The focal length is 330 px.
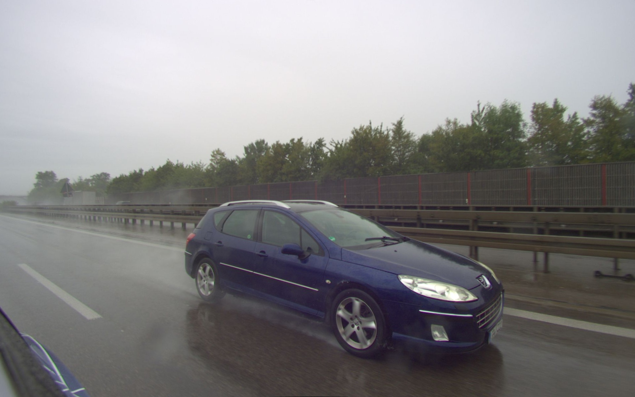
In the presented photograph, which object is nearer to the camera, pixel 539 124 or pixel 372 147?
pixel 539 124

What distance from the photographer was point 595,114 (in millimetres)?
23055

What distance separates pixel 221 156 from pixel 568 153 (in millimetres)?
46713

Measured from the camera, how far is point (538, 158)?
24211mm

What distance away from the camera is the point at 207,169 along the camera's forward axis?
63070 millimetres

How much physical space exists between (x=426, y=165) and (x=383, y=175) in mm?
6168

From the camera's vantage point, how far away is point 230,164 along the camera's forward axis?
4943 centimetres

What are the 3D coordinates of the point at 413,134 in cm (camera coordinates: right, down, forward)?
(961, -589, 3156)

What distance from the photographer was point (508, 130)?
1041 inches

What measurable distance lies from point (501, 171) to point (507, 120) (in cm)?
488

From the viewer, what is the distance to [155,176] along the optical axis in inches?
2586

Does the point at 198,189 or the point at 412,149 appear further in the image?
the point at 198,189

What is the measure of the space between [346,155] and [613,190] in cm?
2091

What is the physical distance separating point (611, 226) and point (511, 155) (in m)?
20.1

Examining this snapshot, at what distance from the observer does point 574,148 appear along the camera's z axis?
23641 mm

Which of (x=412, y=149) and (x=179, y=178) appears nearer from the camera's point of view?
(x=412, y=149)

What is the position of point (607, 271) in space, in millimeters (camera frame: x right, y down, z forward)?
(5372, 1308, 6003)

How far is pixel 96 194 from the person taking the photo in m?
70.9

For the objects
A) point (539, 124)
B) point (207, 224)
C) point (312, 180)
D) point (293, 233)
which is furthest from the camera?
point (312, 180)

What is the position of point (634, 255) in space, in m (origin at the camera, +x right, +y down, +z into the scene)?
(5.12, 0.91, 5.25)

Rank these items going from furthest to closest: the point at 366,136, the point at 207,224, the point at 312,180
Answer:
the point at 312,180
the point at 366,136
the point at 207,224

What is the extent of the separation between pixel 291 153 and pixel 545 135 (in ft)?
90.1

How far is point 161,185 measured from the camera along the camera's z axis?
64.9 m
